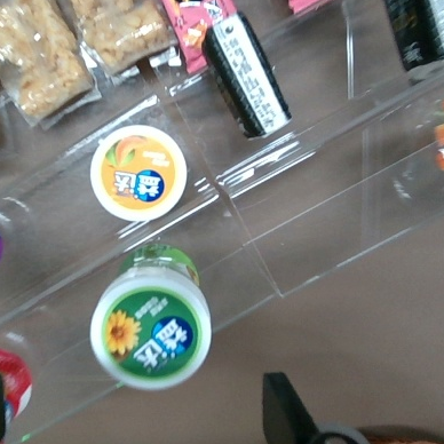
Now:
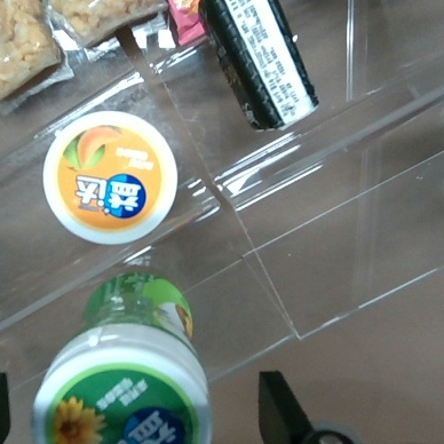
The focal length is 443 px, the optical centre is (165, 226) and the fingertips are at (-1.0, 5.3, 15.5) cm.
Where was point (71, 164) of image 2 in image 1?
[111, 163]
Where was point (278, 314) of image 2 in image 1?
[264, 276]
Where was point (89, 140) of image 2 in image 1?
[124, 145]
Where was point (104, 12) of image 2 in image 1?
[128, 48]
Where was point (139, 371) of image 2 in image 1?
[162, 292]
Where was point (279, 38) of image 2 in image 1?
[261, 70]
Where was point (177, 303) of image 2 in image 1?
[188, 265]
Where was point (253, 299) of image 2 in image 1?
[245, 265]
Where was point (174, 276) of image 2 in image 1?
[185, 250]
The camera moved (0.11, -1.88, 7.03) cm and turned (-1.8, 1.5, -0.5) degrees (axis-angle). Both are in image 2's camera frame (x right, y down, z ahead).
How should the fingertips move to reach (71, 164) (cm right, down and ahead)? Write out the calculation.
Same point in image 1: (111, 163)
Lens distortion: small
Without the rotation = (111, 163) rotated by (1.8, -1.5, 0.5) degrees = (100, 148)
Parallax in x = 100 - 71 = 29 px
Pixels from centre = 100 - 165 = -65 px
Depth = (focal length * move right - pixels from centre * move ahead) / parallax = (443 * 0.11 - (-65) * 7.03) / 29 = (48.73 - (-456.95)) / 29 = 505.68 / 29 = 17.4 cm
Right of the camera = (x - centre x) * depth / focal length = (71 - 165) * 17.4 / 443 = -3.7 cm
Down from the camera = (y - centre y) * depth / focal length = (164 - 226) * 17.4 / 443 = -2.4 cm
From the fingertips = (right, down, depth) - fingertips = (-3.7, -2.4, 17.4) - (-1.0, 5.3, 15.5) = (-2.7, -7.7, 1.9) cm
If I closed now, would that point be between the fingertips? no
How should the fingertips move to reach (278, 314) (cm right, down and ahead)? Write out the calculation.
Same point in image 1: (264, 276)
Lens distortion: small
Without the rotation = (264, 276) rotated by (1.8, -1.5, 0.5) degrees = (251, 263)
Parallax in y = 263 - 314 = -51 px
Pixels from centre = 263 - 226 = 37 px
Depth = (focal length * move down - pixels from centre * move ahead) / parallax = (443 * (-1.88) - 37 * 7.03) / (-51) = (-832.84 - 260.11) / (-51) = -1092.95 / (-51) = 21.4 cm
Right of the camera = (x - centre x) * depth / focal length = (278 - 165) * 21.4 / 443 = 5.5 cm
Down from the camera = (y - centre y) * depth / focal length = (314 - 226) * 21.4 / 443 = 4.3 cm
From the fingertips = (right, down, depth) - fingertips = (5.5, 4.3, 21.4) - (-1.0, 5.3, 15.5) = (6.5, -1.0, 5.9) cm
If I closed now, would that point be between the fingertips? no
